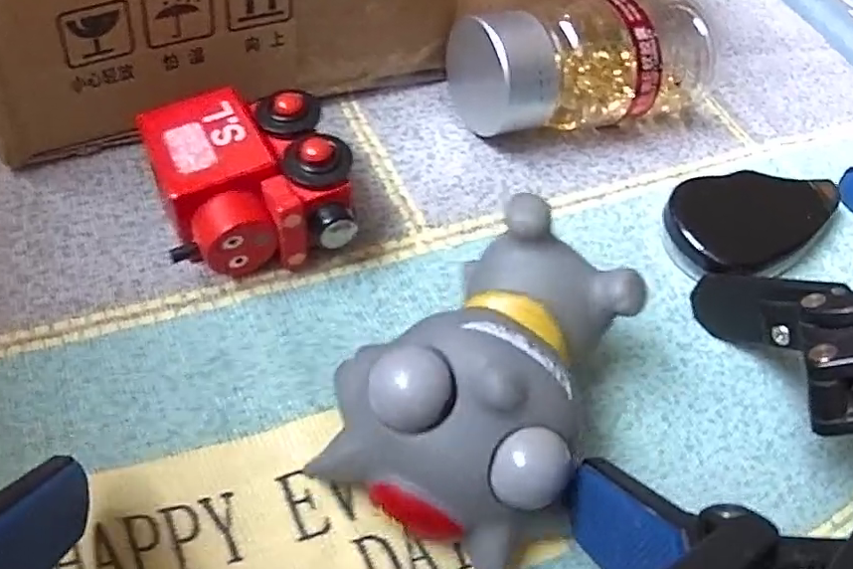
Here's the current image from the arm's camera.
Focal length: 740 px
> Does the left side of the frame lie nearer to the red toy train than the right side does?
Yes
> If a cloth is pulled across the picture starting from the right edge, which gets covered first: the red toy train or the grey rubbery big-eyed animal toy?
The grey rubbery big-eyed animal toy
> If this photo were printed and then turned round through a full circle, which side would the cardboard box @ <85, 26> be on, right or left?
Left
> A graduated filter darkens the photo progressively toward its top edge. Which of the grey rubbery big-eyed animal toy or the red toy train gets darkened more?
The red toy train
